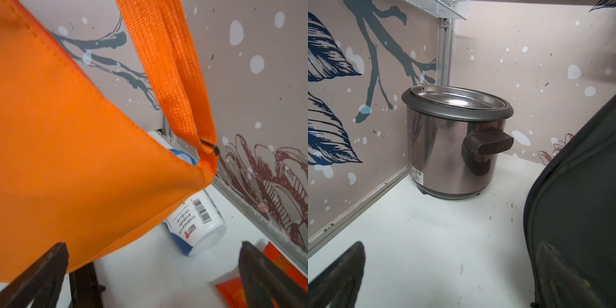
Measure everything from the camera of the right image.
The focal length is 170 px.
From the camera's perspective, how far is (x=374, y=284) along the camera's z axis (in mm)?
206

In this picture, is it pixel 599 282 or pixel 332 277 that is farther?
pixel 599 282

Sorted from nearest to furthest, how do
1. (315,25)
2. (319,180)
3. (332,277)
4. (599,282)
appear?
1. (332,277)
2. (599,282)
3. (315,25)
4. (319,180)

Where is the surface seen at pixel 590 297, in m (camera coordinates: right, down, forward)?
(0.045, 0.047, 0.065)

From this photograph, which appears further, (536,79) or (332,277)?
(536,79)

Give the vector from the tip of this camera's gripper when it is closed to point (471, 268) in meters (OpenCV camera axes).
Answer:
(0.018, 0.099, 0.146)

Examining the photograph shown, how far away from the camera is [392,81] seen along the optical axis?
37.5 centimetres

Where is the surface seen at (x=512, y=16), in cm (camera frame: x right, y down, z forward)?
(12.8, -33.5, 45.2)

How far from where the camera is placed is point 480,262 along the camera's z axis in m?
0.252

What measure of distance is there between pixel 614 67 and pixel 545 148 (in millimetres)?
235

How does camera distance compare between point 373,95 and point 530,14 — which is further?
point 530,14

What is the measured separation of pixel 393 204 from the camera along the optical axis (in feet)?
1.043

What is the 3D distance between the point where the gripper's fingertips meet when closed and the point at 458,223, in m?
0.216

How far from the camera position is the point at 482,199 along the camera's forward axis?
1.194 ft

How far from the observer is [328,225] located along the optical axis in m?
0.310

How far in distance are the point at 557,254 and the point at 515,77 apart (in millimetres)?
501

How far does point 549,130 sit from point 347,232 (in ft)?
1.764

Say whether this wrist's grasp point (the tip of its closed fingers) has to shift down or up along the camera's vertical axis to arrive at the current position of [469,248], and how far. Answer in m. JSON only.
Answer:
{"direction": "down", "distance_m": 0.085}

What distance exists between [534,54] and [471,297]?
1.696 feet

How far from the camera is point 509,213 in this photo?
1.120 ft

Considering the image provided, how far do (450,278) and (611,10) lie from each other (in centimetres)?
58.7

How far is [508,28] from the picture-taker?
0.466 m

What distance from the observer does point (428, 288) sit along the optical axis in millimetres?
213

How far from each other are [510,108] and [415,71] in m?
0.278

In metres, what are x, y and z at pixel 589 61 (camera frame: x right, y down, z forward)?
(0.309, -0.212, 0.441)

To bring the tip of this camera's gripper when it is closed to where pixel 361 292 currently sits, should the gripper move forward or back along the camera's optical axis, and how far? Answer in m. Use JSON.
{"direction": "forward", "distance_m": 0.101}

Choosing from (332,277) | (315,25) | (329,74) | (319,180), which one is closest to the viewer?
(332,277)
